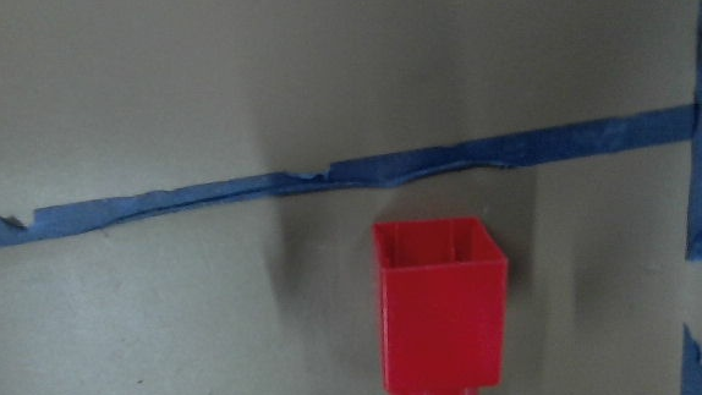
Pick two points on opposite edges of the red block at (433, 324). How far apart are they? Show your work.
True size ≈ 3.1 cm
Endpoints: (382, 328), (503, 320)
Size in the image = √((503 − 382)² + (328 − 320)²) = 121 px
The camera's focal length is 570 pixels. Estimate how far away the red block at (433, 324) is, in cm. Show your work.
Distance from the camera = focal length × true size ÷ size in the image = 570 × 3.1 ÷ 121 = 14.6 cm
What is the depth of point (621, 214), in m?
0.168
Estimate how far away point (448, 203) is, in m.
0.168
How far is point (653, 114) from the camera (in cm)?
15.8
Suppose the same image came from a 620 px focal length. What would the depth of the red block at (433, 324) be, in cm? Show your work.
Distance from the camera = focal length × true size ÷ size in the image = 620 × 3.1 ÷ 121 = 15.9 cm
